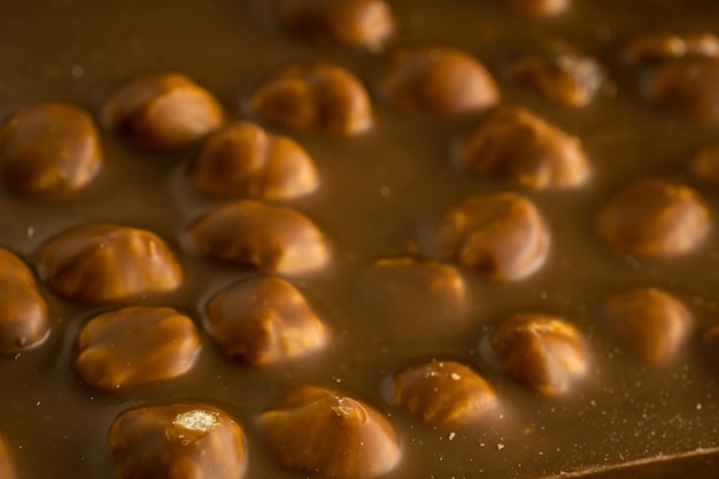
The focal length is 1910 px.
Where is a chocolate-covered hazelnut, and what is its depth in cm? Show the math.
Position in the image: (108, 263)
Endpoints: (38, 262), (180, 267)
Span in the image = √((180 - 38)² + (267 - 262)²) = 142 px
Real span ≈ 1.6 cm
Distance = focal length · real span / span in the image = 1910 · 1.6 / 142 = 21.5 cm
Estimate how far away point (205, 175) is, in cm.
22.8
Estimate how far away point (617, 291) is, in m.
0.23
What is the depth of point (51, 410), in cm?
20.5
